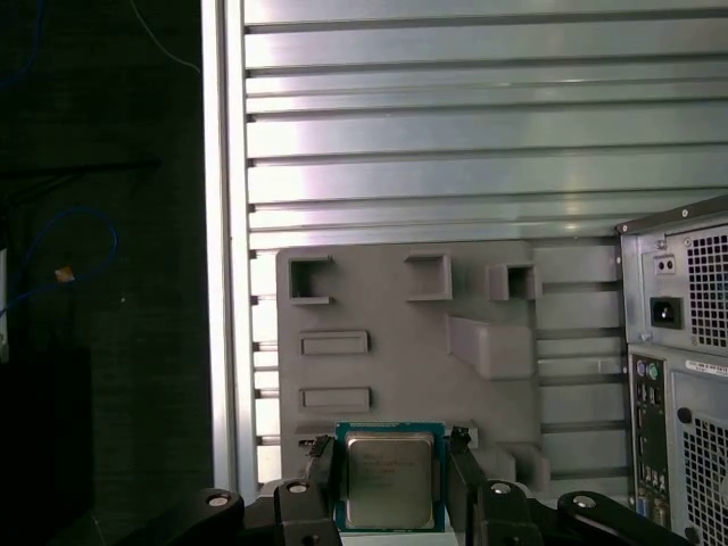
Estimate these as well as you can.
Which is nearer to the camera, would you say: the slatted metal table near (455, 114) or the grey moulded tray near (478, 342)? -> Going with the grey moulded tray.
